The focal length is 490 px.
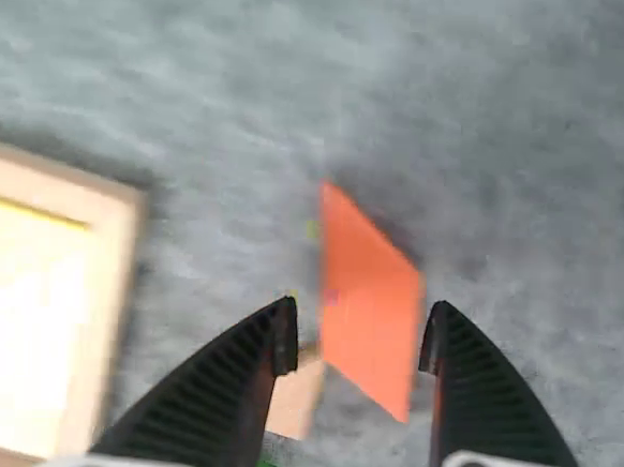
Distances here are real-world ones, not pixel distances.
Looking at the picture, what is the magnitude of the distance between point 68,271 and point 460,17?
121 mm

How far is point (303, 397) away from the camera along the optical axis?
0.158 m

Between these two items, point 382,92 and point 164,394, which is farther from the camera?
point 382,92

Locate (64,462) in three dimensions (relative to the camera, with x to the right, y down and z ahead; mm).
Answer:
(-37, 34, 73)

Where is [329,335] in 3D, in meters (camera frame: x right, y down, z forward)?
(0.005, 0.030, 0.142)

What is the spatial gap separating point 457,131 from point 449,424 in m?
0.071

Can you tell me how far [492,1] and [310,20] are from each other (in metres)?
0.041

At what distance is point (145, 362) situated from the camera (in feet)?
0.516

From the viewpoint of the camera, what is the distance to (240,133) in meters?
0.125

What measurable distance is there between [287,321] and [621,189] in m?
0.092

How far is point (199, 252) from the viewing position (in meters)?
0.140

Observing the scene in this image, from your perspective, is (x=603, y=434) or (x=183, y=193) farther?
(x=603, y=434)

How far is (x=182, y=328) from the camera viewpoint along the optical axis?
0.152 meters

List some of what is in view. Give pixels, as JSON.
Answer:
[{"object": "orange parallelogram", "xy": [368, 302]}]

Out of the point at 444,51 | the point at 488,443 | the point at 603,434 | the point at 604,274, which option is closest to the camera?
the point at 488,443

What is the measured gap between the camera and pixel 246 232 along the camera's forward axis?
0.137 meters

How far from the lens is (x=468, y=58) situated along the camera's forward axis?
11.5 cm

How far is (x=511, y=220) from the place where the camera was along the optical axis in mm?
131
